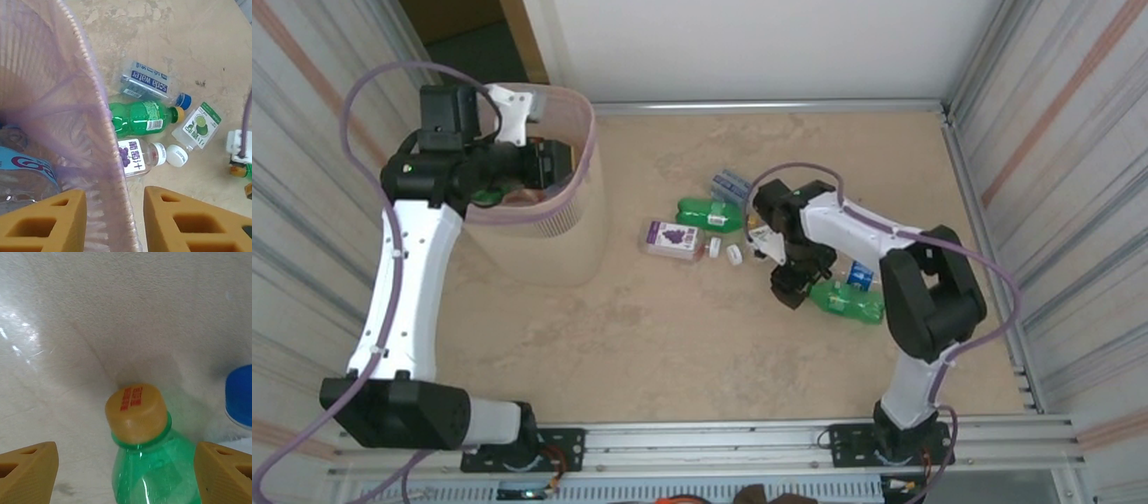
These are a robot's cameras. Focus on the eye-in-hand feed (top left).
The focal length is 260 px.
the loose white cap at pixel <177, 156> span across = 0.041 metres
